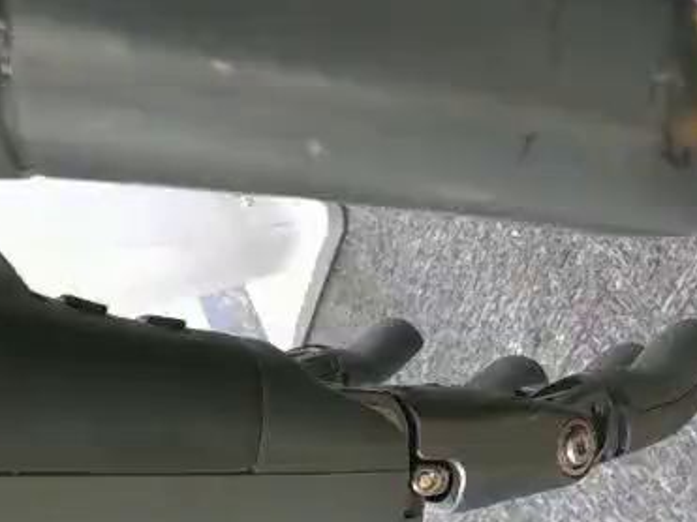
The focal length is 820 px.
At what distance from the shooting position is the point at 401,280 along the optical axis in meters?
0.923

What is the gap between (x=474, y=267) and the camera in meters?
0.797

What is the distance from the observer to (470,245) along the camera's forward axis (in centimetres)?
80.6

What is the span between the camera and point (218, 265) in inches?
40.37

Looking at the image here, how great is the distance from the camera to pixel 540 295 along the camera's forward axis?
2.330 feet

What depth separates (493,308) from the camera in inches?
30.37
